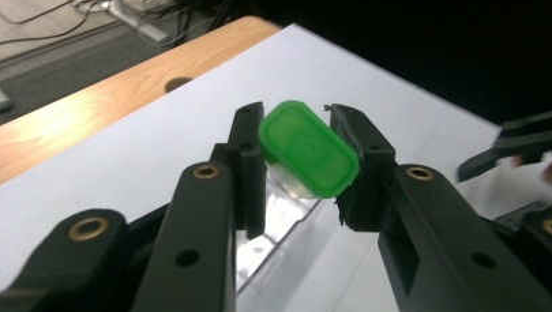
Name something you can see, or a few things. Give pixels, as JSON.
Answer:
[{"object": "green-capped clear bottle", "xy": [308, 149]}]

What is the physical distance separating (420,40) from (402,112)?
33.2cm

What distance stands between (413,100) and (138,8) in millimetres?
1764

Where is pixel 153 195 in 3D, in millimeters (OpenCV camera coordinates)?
(-118, 38, 285)

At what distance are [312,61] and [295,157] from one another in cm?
42.1

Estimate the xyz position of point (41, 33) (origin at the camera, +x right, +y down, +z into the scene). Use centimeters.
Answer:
(-116.0, -60.7, 145.6)

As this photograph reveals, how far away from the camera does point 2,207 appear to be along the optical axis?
10.10 inches

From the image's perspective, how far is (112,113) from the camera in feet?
1.20

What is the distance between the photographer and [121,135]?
327 mm

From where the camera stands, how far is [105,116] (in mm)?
360

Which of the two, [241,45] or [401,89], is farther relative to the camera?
[241,45]

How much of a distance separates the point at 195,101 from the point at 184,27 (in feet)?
4.77

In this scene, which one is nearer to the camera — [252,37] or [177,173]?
[177,173]

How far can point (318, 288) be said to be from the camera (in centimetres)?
25.1

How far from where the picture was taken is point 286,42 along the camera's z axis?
1.643 feet

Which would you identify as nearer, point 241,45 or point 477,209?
point 477,209

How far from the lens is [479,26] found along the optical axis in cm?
57.2

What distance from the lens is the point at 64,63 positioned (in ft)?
4.41
